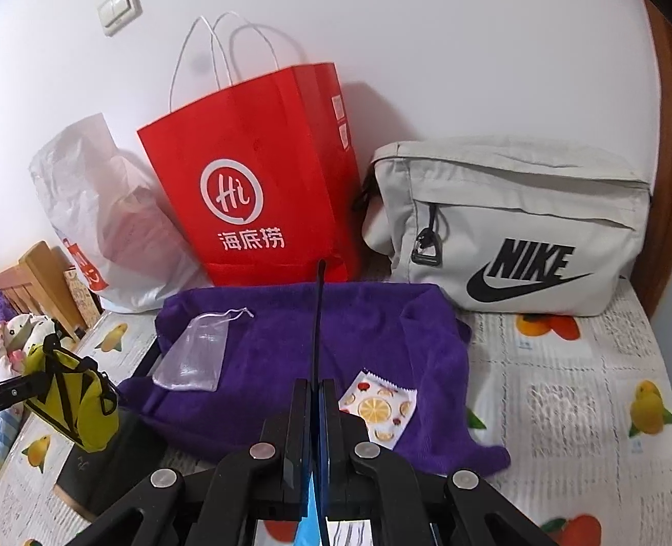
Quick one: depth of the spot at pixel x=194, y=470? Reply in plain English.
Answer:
In this image, the depth of the spot at pixel x=194, y=470 is roughly 235 mm.
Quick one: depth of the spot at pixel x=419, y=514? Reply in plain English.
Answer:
In this image, the depth of the spot at pixel x=419, y=514 is roughly 50 mm.
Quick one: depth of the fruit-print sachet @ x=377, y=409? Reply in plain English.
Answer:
In this image, the depth of the fruit-print sachet @ x=377, y=409 is roughly 254 mm.
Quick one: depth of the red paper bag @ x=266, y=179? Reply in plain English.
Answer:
In this image, the depth of the red paper bag @ x=266, y=179 is roughly 320 mm.
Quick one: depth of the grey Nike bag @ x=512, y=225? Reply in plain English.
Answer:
In this image, the depth of the grey Nike bag @ x=512, y=225 is roughly 267 mm.
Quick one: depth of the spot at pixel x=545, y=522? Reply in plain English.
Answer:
In this image, the depth of the spot at pixel x=545, y=522 is roughly 142 mm.
